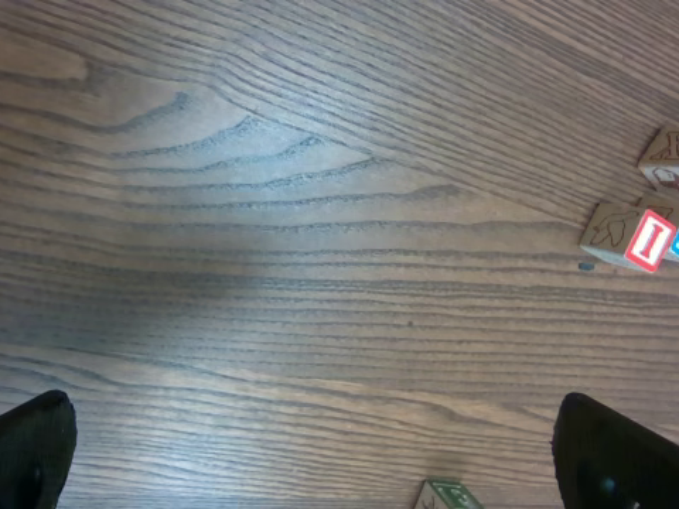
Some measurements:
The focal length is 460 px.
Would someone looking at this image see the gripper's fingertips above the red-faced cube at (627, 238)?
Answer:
No.
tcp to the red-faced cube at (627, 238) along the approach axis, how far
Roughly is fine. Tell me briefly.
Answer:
Close to 6 inches.
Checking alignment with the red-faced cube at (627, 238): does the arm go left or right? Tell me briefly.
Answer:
Looks like right.
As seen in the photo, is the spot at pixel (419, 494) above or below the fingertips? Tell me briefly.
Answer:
The spot at pixel (419, 494) appears below the fingertips in the photo.
